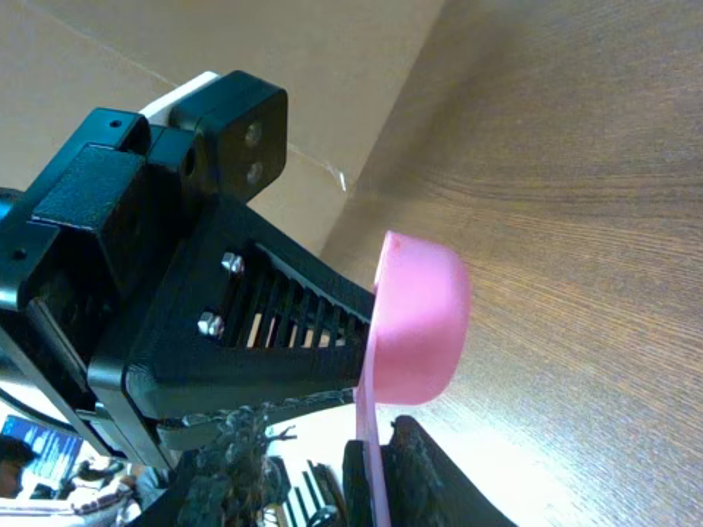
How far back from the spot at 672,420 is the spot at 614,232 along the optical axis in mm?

78

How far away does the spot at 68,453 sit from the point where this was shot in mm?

1671

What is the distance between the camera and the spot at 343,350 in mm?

131

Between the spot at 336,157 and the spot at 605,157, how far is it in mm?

528

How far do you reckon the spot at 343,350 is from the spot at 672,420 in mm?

201

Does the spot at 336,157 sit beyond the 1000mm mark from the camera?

no

